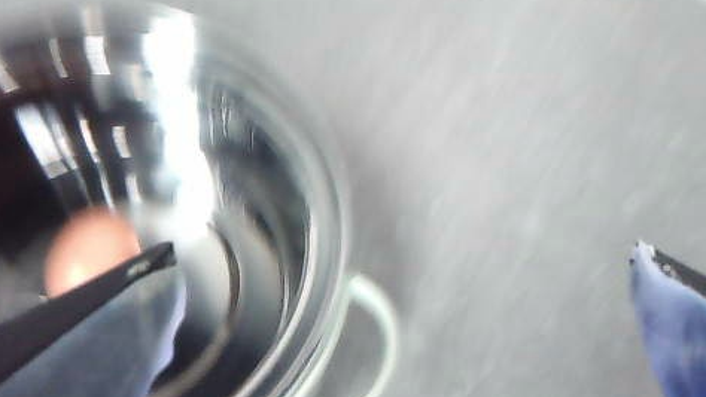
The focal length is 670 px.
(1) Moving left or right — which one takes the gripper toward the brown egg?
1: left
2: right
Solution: 1
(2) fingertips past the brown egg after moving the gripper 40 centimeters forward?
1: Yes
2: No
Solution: 1
